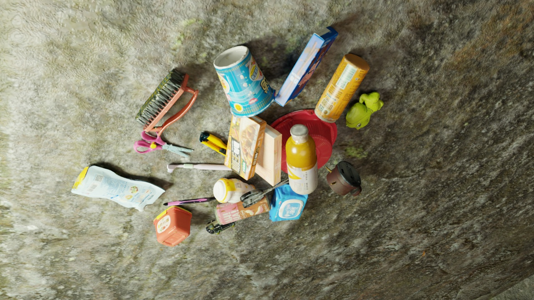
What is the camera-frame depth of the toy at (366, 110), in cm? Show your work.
Edges: (378, 92), (349, 127)
Actual size parallel to the image plane ≈ 10.6 cm
Size in the image = √((378 - 349)² + (127 - 92)²) = 45 px
Focal length ≈ 380 px
Distance = focal length · actual size / size in the image = 380 · 10.6 / 45 = 89.5 cm
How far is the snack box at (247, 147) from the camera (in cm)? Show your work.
Edges: (255, 116), (244, 179)
Actual size parallel to the image plane ≈ 14.2 cm
Size in the image = √((255 - 244)² + (179 - 116)²) = 64 px
Distance = focal length · actual size / size in the image = 380 · 14.2 / 64 = 84.3 cm
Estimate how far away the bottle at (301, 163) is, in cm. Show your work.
Edges: (299, 124), (303, 194)
Actual size parallel to the image plane ≈ 15.7 cm
Size in the image = √((303 - 299)² + (194 - 124)²) = 70 px
Distance = focal length · actual size / size in the image = 380 · 15.7 / 70 = 85.2 cm
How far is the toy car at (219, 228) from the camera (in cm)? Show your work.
Edges: (208, 222), (233, 226)
Actual size parallel to the image plane ≈ 7.4 cm
Size in the image = √((233 - 208)² + (226 - 222)²) = 25 px
Distance = focal length · actual size / size in the image = 380 · 7.4 / 25 = 112.5 cm
